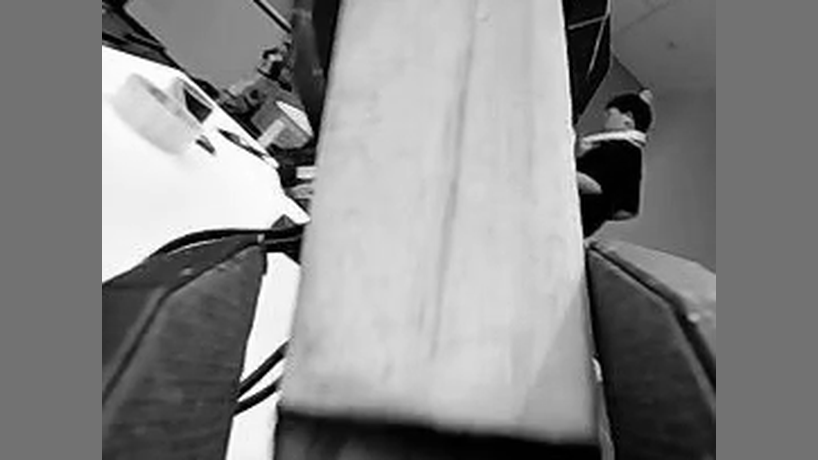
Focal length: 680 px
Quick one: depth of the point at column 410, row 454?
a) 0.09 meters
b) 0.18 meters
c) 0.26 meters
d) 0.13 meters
a)
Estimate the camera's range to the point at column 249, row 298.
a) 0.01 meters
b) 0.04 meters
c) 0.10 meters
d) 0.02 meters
c)
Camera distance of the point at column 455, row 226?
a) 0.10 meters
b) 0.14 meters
a)
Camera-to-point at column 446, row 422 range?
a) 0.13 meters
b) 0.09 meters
b)
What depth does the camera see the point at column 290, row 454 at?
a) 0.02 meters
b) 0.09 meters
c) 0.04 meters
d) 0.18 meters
b)
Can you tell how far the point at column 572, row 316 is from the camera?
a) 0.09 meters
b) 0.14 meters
a)
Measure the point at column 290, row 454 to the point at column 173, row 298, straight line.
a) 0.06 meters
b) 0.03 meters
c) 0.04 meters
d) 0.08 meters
b)
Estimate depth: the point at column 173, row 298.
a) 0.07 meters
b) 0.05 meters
a)
